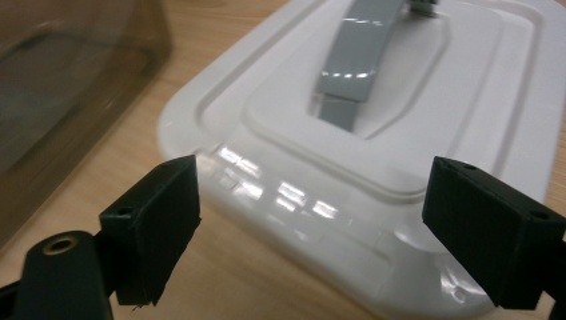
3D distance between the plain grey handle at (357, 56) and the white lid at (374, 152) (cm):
4.6
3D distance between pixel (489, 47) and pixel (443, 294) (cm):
16.4
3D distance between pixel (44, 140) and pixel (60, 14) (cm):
14.4
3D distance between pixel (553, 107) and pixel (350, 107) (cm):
11.0
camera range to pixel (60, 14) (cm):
23.5
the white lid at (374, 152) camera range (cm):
14.0
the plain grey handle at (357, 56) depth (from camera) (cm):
13.6
